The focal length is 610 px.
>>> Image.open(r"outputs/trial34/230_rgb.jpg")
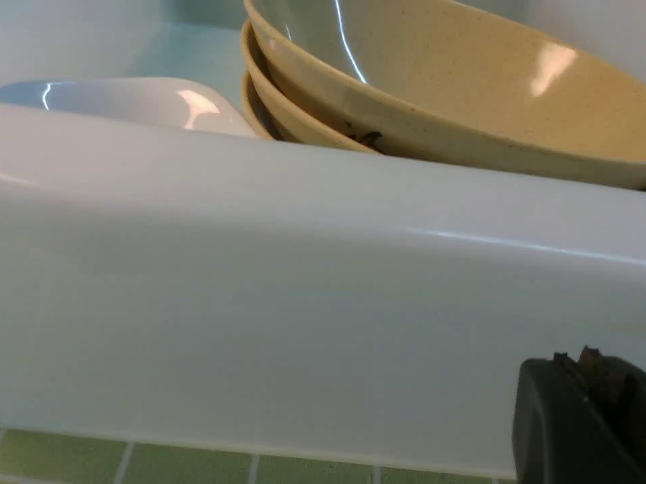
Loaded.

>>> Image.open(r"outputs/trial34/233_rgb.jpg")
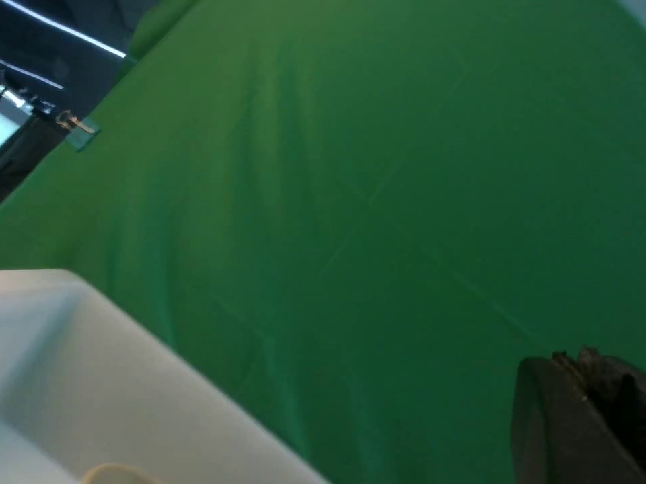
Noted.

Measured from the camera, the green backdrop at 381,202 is 55 centimetres away.
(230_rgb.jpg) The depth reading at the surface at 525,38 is 38 centimetres.
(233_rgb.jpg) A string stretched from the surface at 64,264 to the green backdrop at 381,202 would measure 29 centimetres.
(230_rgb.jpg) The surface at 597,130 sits 33 centimetres from the camera.
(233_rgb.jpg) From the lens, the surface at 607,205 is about 54 centimetres away.
